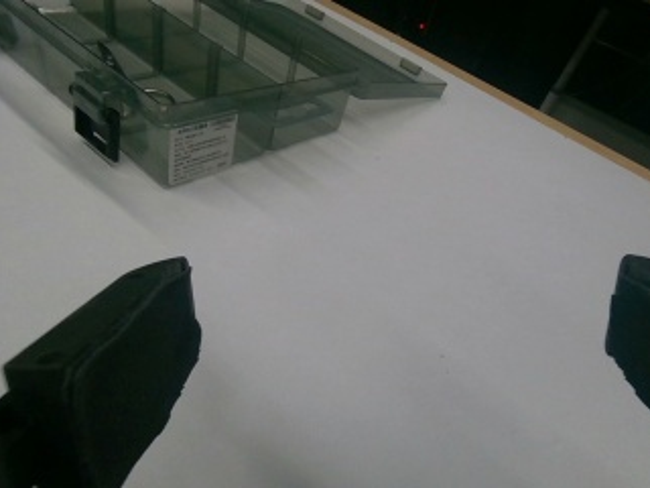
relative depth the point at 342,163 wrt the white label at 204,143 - 2.3 inches.
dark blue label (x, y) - No dark blue label visible.
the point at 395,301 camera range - 7.4 inches.
